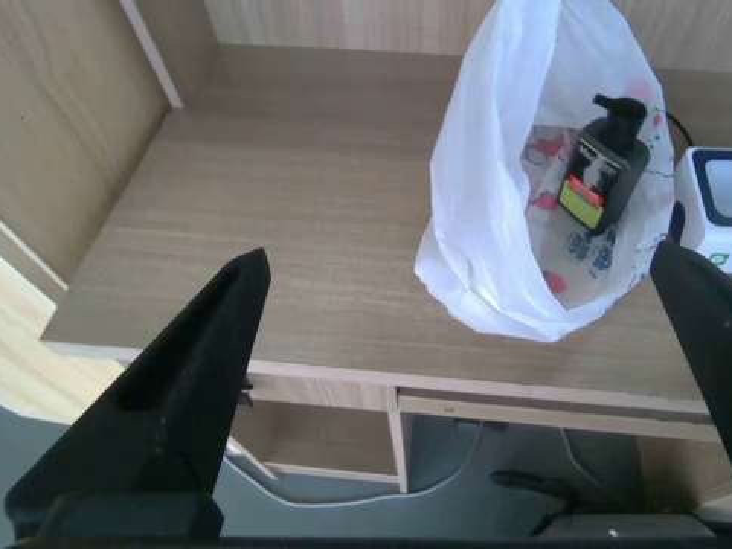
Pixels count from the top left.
The z-distance from the camera to the spot at column 98, row 339 is 458 mm.
The z-distance from the camera to the spot at column 67, row 482 is 73 mm.
The z-distance from the camera to the spot at column 635, row 124 is 398 mm.
The z-distance from the camera to the spot at column 702, row 334 is 101 mm.
The z-distance from the camera to the spot at column 92, row 444 is 79 mm.
The z-distance from the camera to the spot at column 92, row 105 is 538 mm.
Going straight from the spot at column 67, row 482 to the spot at column 92, row 105 covers 559 mm.
The depth at the spot at column 630, row 281 is 386 mm.
